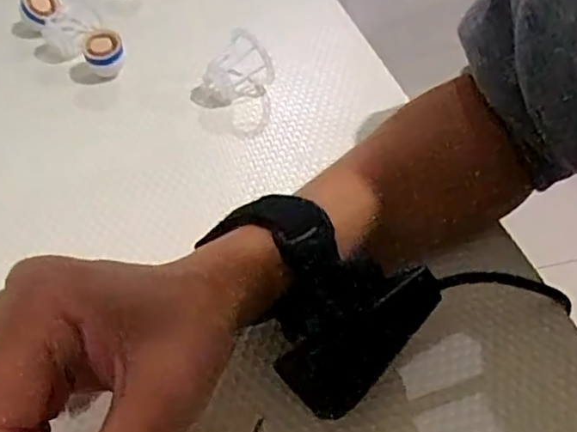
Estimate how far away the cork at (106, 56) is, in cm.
40.1
